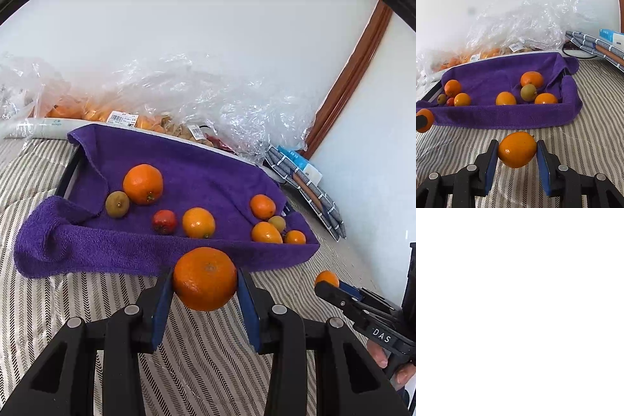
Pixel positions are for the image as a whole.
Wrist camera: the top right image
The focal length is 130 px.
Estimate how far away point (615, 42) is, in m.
0.248
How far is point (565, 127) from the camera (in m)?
0.168
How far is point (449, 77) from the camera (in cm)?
34.3
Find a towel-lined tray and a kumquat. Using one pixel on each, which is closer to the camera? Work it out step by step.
Towel-lined tray: at (506, 117), depth ≈ 17.4 cm
Kumquat: at (517, 149), depth ≈ 10.6 cm
Compare the depths: 10.6 < 17.4
Closer to the camera: kumquat
